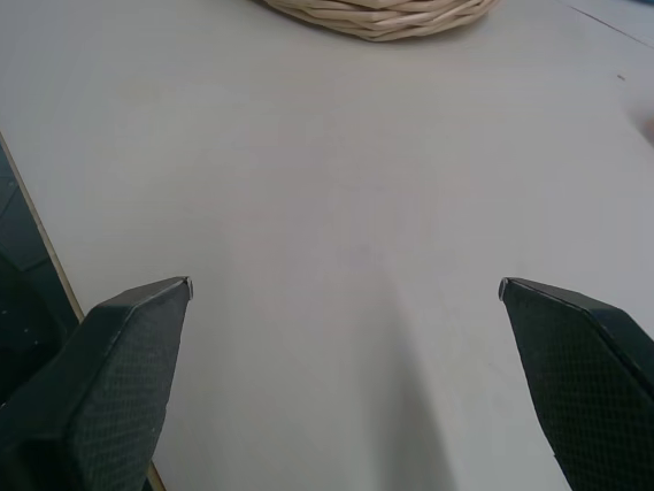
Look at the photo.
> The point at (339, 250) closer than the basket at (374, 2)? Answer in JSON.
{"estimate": true}
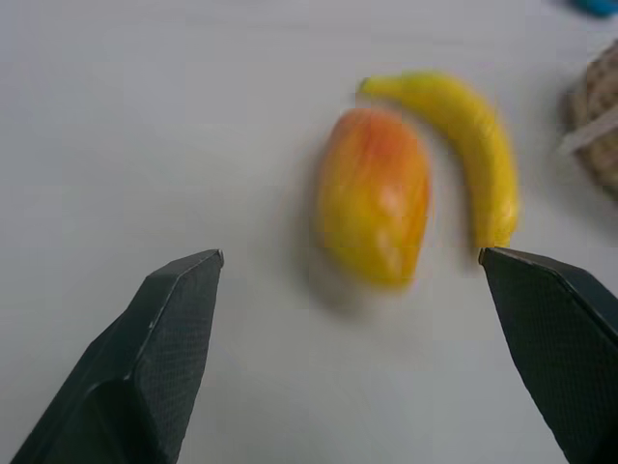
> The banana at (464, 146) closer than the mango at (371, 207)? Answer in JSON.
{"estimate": false}
